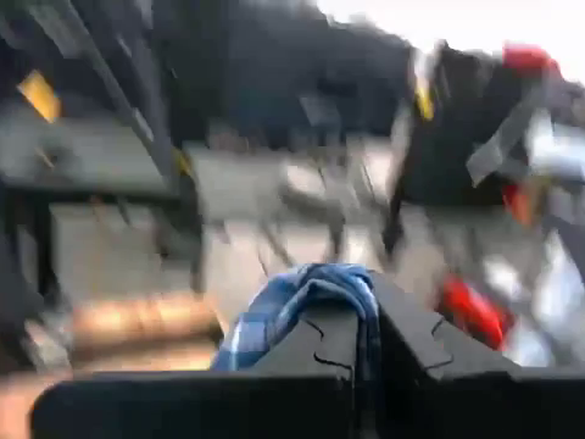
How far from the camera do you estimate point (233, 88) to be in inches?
43.47

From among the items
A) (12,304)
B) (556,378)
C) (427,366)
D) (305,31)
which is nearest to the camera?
(556,378)

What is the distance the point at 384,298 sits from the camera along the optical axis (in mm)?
83

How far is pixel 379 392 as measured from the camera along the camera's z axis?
8.0 centimetres

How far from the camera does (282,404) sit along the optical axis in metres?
0.035

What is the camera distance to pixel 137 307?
89.9cm

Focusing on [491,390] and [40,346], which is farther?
[40,346]

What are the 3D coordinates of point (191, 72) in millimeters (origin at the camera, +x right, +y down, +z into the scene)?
(-270, -398, 1085)

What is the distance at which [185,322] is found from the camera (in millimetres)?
885

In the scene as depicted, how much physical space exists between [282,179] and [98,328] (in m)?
0.578

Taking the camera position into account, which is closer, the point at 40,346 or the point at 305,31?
the point at 40,346

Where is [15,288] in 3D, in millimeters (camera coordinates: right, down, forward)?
(-490, 122, 731)

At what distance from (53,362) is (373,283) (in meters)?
0.823

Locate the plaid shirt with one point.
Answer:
[307, 293]

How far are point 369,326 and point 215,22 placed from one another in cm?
110.4

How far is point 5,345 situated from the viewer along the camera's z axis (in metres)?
0.746

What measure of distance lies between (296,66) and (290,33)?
8.5 centimetres

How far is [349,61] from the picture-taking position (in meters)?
1.121
